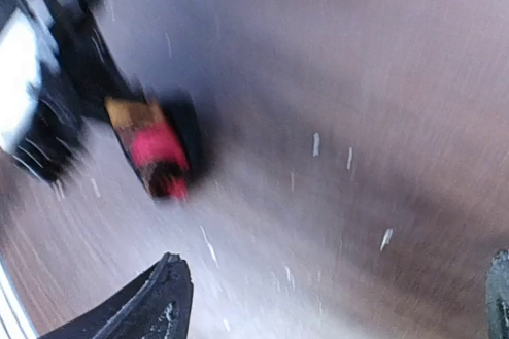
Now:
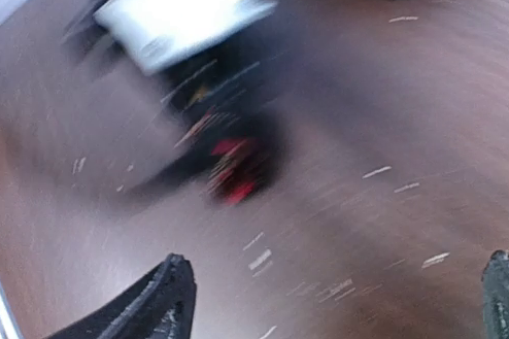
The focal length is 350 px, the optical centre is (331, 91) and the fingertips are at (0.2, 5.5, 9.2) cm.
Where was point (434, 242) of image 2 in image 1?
[384, 220]
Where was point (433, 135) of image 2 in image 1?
[384, 93]
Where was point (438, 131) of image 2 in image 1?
[390, 88]
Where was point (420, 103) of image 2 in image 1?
[369, 57]
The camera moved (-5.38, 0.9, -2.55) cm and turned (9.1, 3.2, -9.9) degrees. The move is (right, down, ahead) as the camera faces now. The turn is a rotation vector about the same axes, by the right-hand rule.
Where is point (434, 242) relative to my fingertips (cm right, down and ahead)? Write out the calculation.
Same point in image 1: (384, 220)
Lens distortion: too large to triangulate
Depth by eye ≈ 18.5 cm
Right of the camera ≈ 6.0 cm
Down from the camera ≈ 8.8 cm
From the fingertips = (right, down, depth) − fingertips = (6.0, 8.8, 18.5) − (0.2, 5.5, 9.2) = (5.8, 3.3, 9.3) cm
Between the fingers? no
